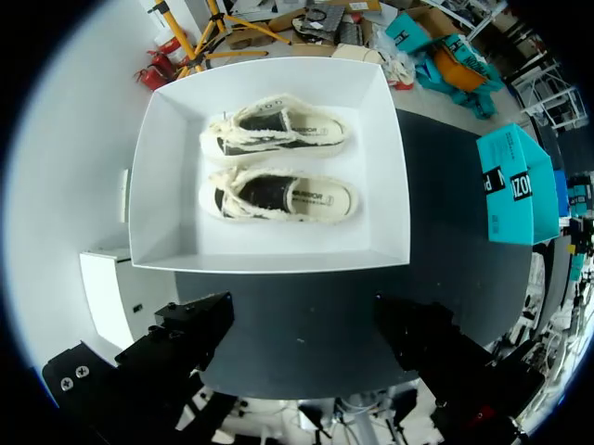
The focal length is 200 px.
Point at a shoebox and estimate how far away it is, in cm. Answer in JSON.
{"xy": [174, 235], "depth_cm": 31.5}
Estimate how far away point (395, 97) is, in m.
1.051
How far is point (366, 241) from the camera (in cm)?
34.6
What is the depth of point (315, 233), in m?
0.343
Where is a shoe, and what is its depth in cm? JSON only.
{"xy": [277, 125], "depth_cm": 26.6}
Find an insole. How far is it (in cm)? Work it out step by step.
Location: (316, 198)
Opposite edges: (321, 181), (321, 217)
Size in the image = 217 − 181 = 36 px
Real size ≈ 5.9 cm
Depth = focal length × real size / size in the image = 200 × 5.9 / 36 = 32.8 cm
